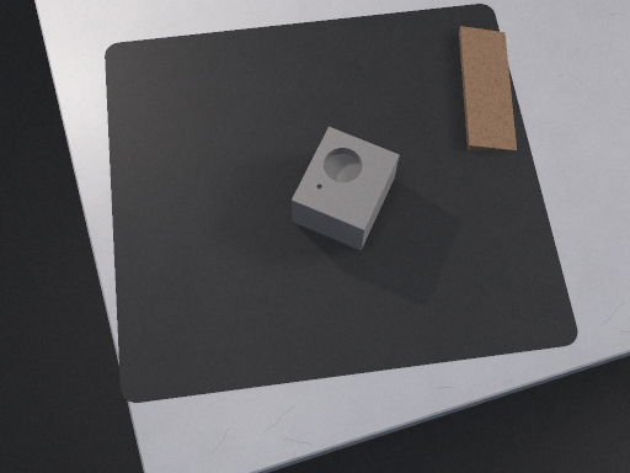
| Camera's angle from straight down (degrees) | 22 |
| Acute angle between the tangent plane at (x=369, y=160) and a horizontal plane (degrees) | 0 |
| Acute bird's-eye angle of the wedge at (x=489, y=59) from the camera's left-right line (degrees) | 90 |
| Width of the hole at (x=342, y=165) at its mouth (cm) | 4 |
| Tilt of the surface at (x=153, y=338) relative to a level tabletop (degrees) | 0 |
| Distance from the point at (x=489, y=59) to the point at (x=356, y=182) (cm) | 25 |
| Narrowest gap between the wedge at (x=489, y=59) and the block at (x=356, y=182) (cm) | 9 |
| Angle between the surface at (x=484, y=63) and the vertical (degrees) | 78 |
